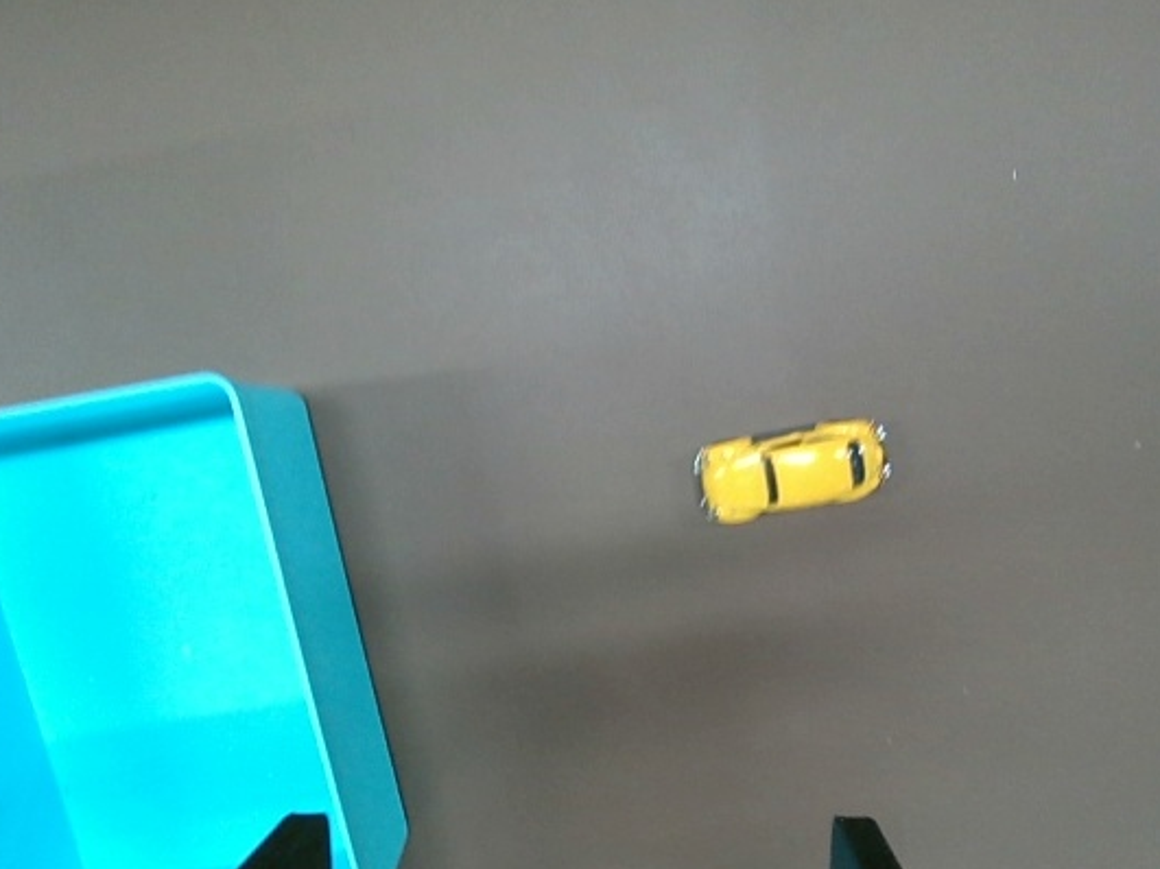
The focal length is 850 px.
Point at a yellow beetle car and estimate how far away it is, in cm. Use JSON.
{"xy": [822, 463], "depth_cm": 47.1}
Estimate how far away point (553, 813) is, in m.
0.550
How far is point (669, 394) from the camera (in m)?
0.501
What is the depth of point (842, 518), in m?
0.513
